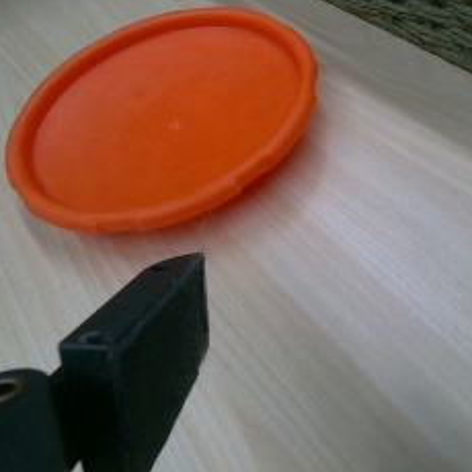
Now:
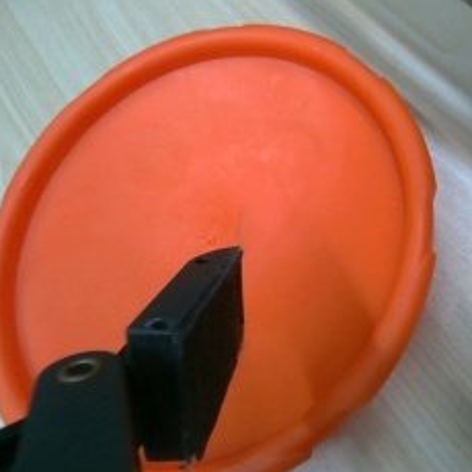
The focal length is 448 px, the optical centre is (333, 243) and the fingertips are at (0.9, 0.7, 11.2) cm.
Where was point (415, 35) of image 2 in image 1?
[310, 24]
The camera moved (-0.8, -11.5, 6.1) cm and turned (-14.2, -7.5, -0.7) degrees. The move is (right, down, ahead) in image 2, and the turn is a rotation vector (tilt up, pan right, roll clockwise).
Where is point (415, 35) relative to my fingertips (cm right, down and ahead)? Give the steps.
Match in image 1: (310, 24)
Lens distortion: small
Without the rotation = (310, 24) rotated by (14.2, 7.5, 0.7) degrees = (374, -137)
Disparity in y = -137 - 35 = -172 px
Pixels from centre = -137 - 243 = -380 px
Depth = (focal length * move down - pixels from centre * move ahead) / disparity = (448 * (-11.5) - (-380) * 6.1) / (-172) = (-5152 - (-2318)) / (-172) = -2834 / (-172) = 16.5 cm
Right of the camera = (x - centre x) * depth / focal length = (415 - 333) * 16.5 / 448 = 3.0 cm
Down from the camera = (y - centre y) * depth / focal length = (35 - 243) * 16.5 / 448 = -7.7 cm
From the fingertips = (right, down, depth) - fingertips = (3.0, -7.7, 16.5) - (0.9, 0.7, 11.2) = (2.1, -8.4, 5.3) cm
Between the fingers? no
